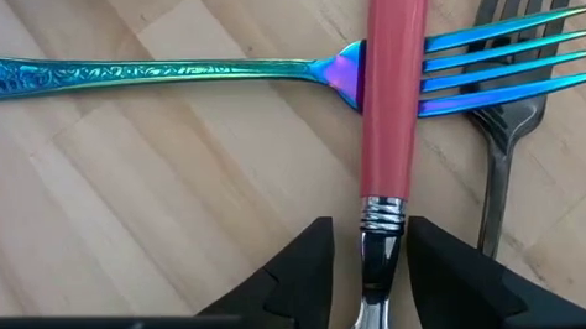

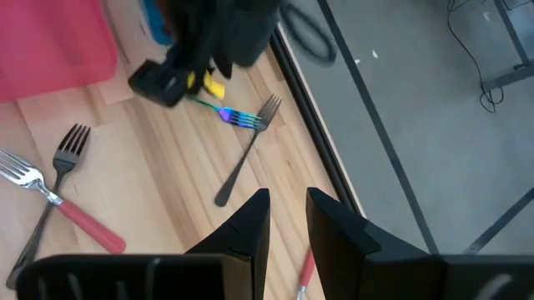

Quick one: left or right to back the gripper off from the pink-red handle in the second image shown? right
